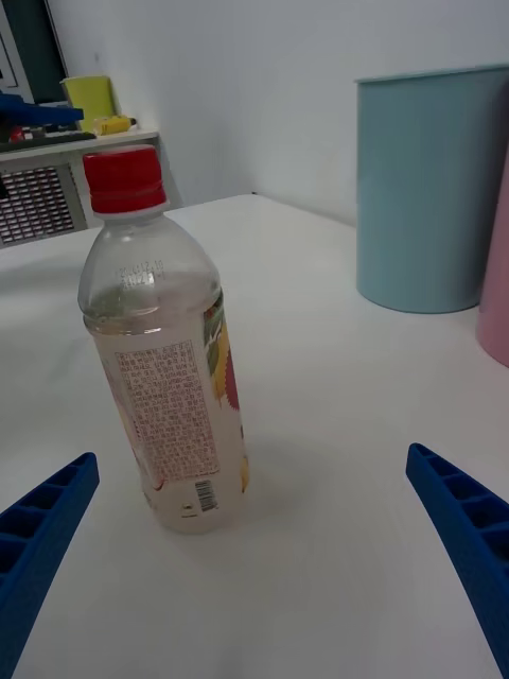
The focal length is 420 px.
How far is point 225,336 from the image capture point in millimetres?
210

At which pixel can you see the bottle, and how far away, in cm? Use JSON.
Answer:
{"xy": [165, 361], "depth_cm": 18.6}

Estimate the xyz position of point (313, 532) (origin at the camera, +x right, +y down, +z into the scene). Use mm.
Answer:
(37, 110, 241)

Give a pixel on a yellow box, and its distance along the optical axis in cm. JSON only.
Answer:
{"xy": [90, 98], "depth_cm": 194.6}

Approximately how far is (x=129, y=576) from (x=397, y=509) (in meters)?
0.159

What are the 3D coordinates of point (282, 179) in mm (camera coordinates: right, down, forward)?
(68, -343, 875)

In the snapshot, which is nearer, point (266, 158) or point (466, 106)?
point (466, 106)

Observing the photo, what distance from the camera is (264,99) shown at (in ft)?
2.743

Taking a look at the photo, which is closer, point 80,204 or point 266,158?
point 266,158

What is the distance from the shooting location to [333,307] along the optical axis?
1.553 feet

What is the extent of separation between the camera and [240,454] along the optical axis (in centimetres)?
24.5

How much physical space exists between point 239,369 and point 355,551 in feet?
0.644

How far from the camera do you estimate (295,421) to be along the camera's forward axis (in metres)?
0.322

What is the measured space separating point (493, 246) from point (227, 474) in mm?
287

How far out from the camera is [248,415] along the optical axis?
333 mm

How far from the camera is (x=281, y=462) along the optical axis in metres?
0.289

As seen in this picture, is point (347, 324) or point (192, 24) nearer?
point (347, 324)

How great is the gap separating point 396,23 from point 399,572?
0.616m

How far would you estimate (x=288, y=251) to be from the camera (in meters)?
0.643
